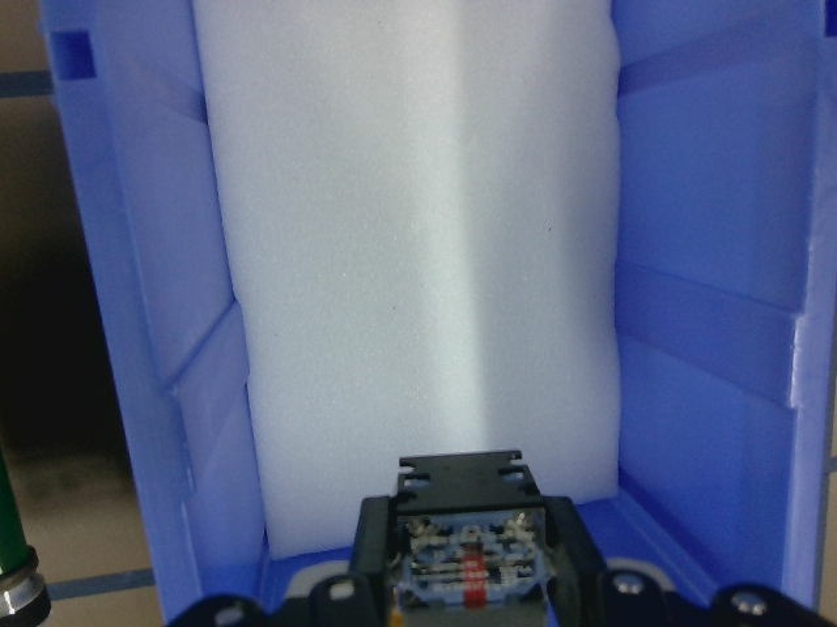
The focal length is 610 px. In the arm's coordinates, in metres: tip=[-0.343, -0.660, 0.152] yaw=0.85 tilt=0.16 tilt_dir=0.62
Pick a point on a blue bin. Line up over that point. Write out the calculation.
Blue bin: pixel (727, 264)
Where the gripper would land: (466, 532)
Offset right in the picture ~ 0.102 m
Offset up in the picture ~ 0.064 m
Picture right, in the arm's axes = (cos(yaw), sin(yaw)) = (cos(0.85), sin(0.85)) = (0.660, 0.751)
Picture up, in the arm's axes = (-sin(yaw), cos(yaw)) = (-0.751, 0.660)
Move = offset right * picture right + offset up * picture up = 0.102 * (0.660, 0.751) + 0.064 * (-0.751, 0.660) = (0.019, 0.119) m
New position = tip + move = (-0.343, -0.660) + (0.019, 0.119) = (-0.324, -0.541) m
Length of the move = sqrt(0.019**2 + 0.119**2) = 0.121 m
Lined up to begin with (within 0.02 m)? 0.121 >= 0.02, so no
